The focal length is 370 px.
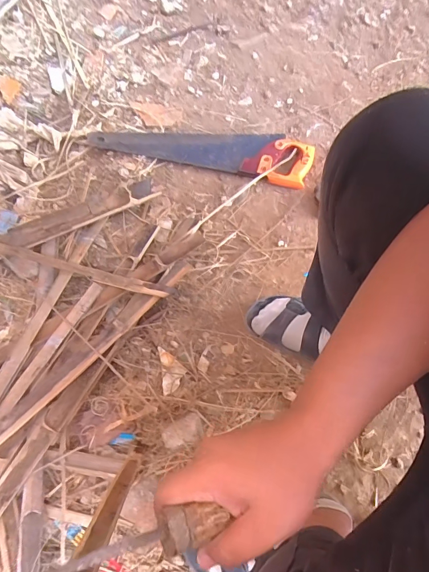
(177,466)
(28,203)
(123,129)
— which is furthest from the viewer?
(123,129)

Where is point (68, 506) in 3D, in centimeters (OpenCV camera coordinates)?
(-23.2, 35.3, 56.9)

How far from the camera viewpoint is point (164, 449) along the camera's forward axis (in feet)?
1.941

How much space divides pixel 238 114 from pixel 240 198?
279 mm

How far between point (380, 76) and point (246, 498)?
1.135 metres

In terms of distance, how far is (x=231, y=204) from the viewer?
84.1cm

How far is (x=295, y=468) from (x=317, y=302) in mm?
352

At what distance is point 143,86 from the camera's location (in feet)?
3.397

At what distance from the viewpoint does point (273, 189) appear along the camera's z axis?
866 mm

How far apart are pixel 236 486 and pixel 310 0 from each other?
1.472 meters

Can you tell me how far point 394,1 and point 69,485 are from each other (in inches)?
63.12

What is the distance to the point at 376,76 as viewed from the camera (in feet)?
3.312

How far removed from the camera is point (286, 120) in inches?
37.63

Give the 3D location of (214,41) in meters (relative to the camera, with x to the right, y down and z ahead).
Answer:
(0.004, -0.719, 1.146)

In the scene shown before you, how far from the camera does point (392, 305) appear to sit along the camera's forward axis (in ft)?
0.848

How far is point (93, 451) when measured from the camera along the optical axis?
60.0 centimetres

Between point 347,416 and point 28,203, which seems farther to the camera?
point 28,203

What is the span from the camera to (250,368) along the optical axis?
0.682 meters

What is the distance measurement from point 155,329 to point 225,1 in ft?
3.732

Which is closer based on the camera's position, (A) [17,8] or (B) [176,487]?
(B) [176,487]

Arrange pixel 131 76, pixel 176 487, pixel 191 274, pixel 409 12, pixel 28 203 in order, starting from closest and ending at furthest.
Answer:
pixel 176 487 < pixel 191 274 < pixel 28 203 < pixel 131 76 < pixel 409 12

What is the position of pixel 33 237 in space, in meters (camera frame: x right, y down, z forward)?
(-0.365, -0.095, 0.772)

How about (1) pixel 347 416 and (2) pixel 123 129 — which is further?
(2) pixel 123 129
